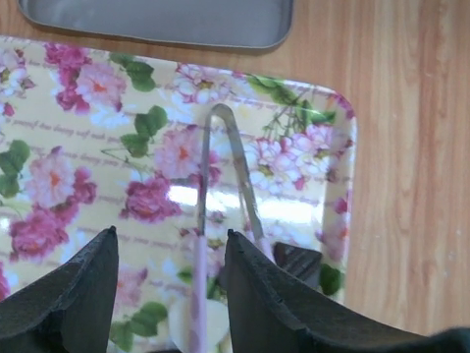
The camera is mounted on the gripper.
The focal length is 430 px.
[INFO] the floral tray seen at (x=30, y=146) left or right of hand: left
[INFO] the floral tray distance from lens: 0.266 m
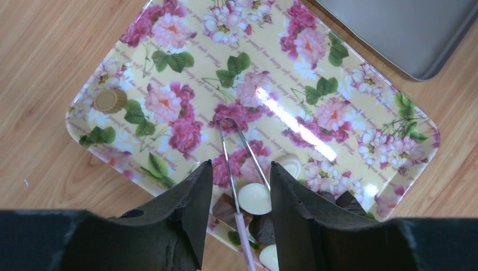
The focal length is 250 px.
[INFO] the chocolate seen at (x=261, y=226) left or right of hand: right
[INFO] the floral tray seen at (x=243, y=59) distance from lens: 0.225 m
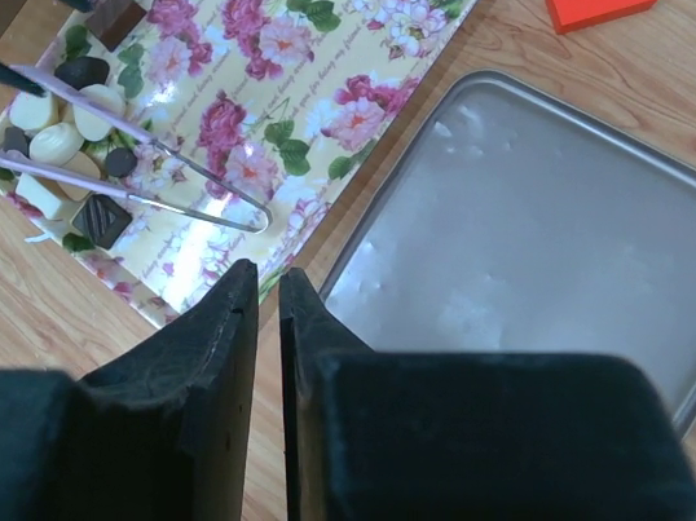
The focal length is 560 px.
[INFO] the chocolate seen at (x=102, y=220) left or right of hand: left
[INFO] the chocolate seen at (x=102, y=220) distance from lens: 0.336 m
